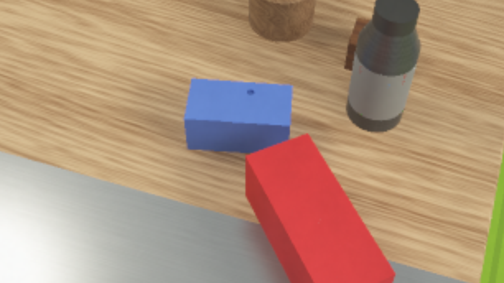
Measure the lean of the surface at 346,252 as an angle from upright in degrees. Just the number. 90
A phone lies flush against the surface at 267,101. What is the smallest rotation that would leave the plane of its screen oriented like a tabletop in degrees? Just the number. 0
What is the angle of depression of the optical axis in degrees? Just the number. 54
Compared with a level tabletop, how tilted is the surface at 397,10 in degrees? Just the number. 0
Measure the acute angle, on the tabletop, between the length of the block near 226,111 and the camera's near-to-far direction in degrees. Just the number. 85
